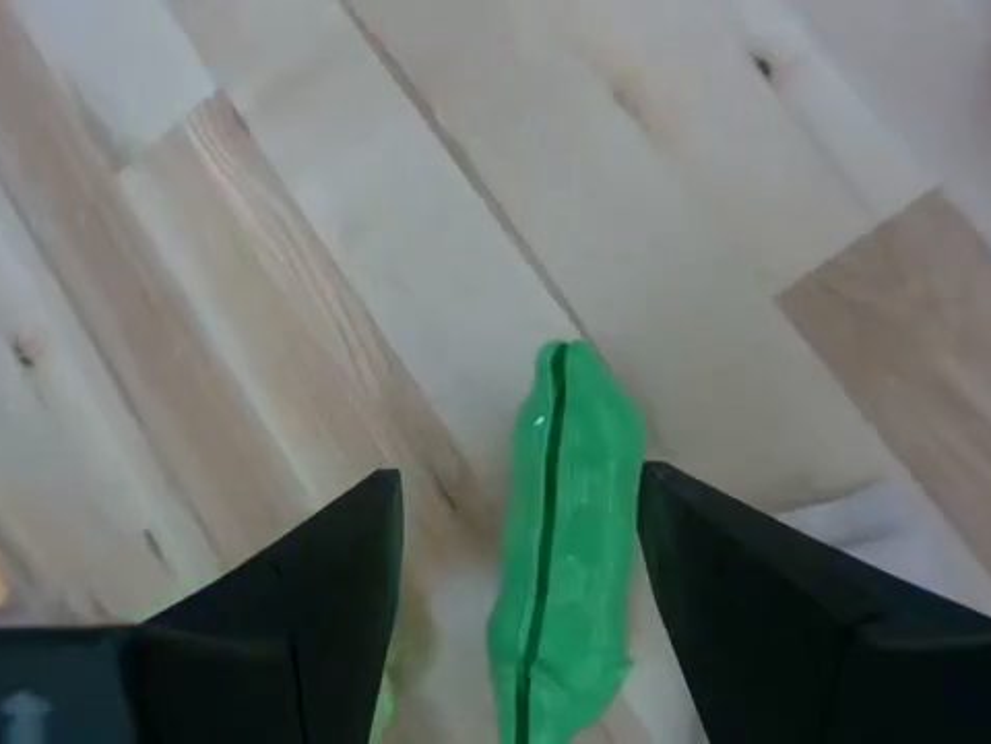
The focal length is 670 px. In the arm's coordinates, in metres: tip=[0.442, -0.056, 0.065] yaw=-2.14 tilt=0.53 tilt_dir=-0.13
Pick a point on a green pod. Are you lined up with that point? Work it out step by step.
Green pod: at (562, 542)
Where the gripper would land: (544, 487)
Offset right in the image ≈ 0.003 m
Offset up in the image ≈ -0.012 m
Image right, in the arm's axes = (cos(yaw), sin(yaw)) = (cos(-2.14), sin(-2.14)) = (-0.539, -0.842)
Image up, in the arm's axes = (-sin(yaw), cos(yaw)) = (0.842, -0.539)
Move = offset right × image right + offset up × image up = 0.003 × (-0.539, -0.842) + (-0.012) × (0.842, -0.539) = (-0.012, 0.004) m
Goal = tip + move = (0.442, -0.056) + (-0.012, 0.004) = (0.430, -0.052) m
Distance to move = √((-0.012)² + 0.004²) = 0.013 m
Lined up (within 0.02 m)? 0.013 < 0.02, so yes
